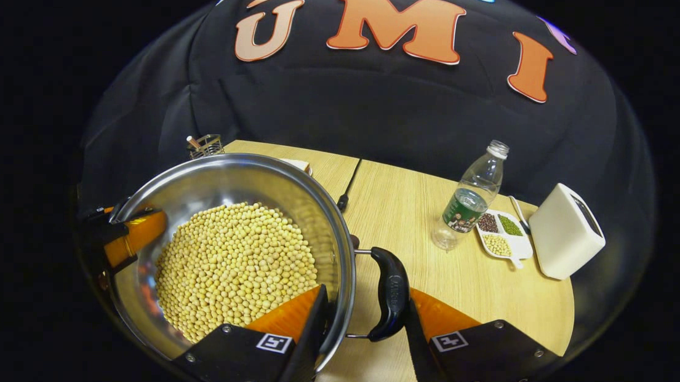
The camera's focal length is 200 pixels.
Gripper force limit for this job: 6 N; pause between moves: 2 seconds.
Query: I need to know if the tabletop at (407, 223) is closer than 24 inches to the camera.
Result: yes
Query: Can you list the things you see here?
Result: I see a metal pot of pale yellow beans, a clear plastic bottle with a green label, a small divided dish of beans, a white box-like object, a wooden table, a black cloth backdrop with large letters, and black and orange grippers.
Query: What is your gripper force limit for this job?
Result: My gripper force limit is 6 N.
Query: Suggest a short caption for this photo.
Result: A metal pot of dried soybeans is held over a wooden table by black and orange grippers.
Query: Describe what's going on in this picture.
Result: Black and orange grippers are at a shiny metal pot full of pale yellow beans, with a plastic bottle, a divided dish and a white object on the wooden table behind it, in front of a black cloth with big orange letters.
